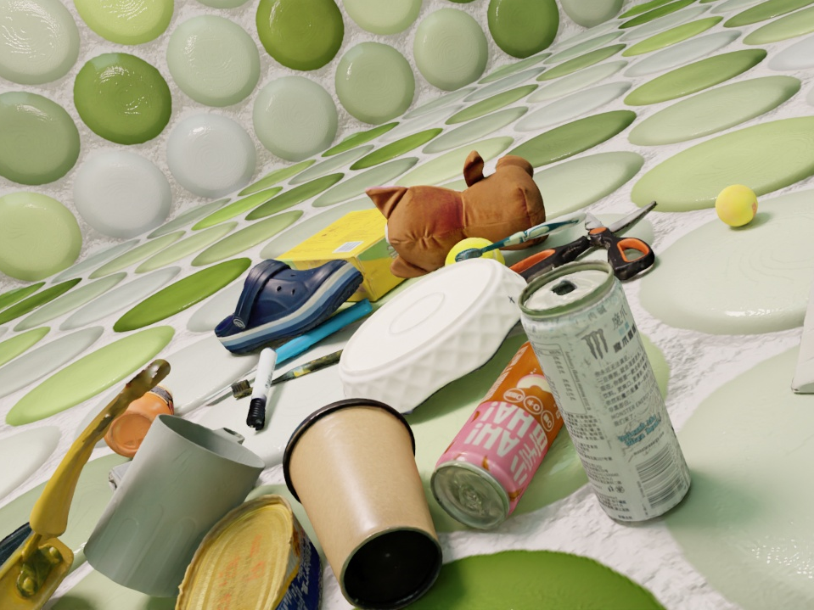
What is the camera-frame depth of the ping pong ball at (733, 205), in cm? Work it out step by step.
Opposite edges: (736, 184), (736, 227)
Real span across the line of sight ~ 4.2 cm
Span in pixels = 227 - 184 = 43 px
Focal length ~ 780 px
Distance = focal length * real span / span in pixels = 780 * 4.2 / 43 = 76.2 cm
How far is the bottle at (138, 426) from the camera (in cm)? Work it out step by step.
Opposite edges: (168, 391), (112, 450)
Real span across the line of sight ~ 9.0 cm
Span in pixels = sqrt((168 - 112)**2 + (450 - 391)**2) = 81 px
Distance = focal length * real span / span in pixels = 780 * 9.0 / 81 = 86.7 cm
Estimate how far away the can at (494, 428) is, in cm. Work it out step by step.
Opposite edges: (544, 375), (446, 512)
Real span across the line of sight ~ 11.7 cm
Span in pixels = sqrt((544 - 446)**2 + (512 - 375)**2) = 168 px
Distance = focal length * real span / span in pixels = 780 * 11.7 / 168 = 54.3 cm
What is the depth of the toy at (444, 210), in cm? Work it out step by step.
Opposite edges: (387, 238), (536, 183)
Real span across the line of sight ~ 18.6 cm
Span in pixels = sqrt((536 - 387)**2 + (238 - 183)**2) = 159 px
Distance = focal length * real span / span in pixels = 780 * 18.6 / 159 = 91.2 cm
